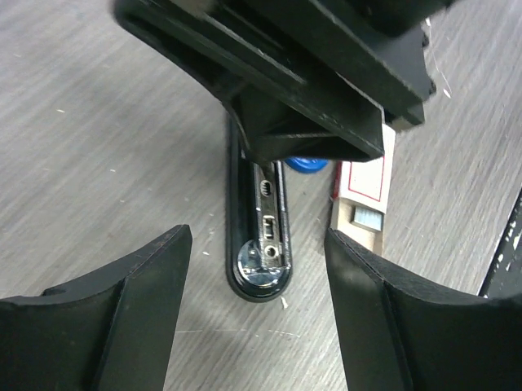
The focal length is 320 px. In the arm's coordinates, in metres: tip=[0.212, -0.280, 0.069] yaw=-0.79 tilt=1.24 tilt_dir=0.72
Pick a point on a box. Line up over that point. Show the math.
Box: at (361, 187)
Going straight down, the gripper lands at: (242, 250)
Error right in the picture ≈ 0.080 m
Error up in the picture ≈ 0.046 m
Picture right, in the arm's axes = (cos(yaw), sin(yaw)) = (cos(-0.79), sin(-0.79)) = (0.704, -0.710)
Picture up, in the arm's axes = (-sin(yaw), cos(yaw)) = (0.710, 0.704)
Move = error right * picture right + error up * picture up = 0.080 * (0.704, -0.710) + 0.046 * (0.710, 0.704) = (0.089, -0.024) m
New position = tip + move = (0.212, -0.280) + (0.089, -0.024) = (0.301, -0.304) m
Distance to move = sqrt(0.089^2 + (-0.024)^2) = 0.092 m
Lined up to begin with (within 0.02 m)? 0.092 >= 0.02, so no
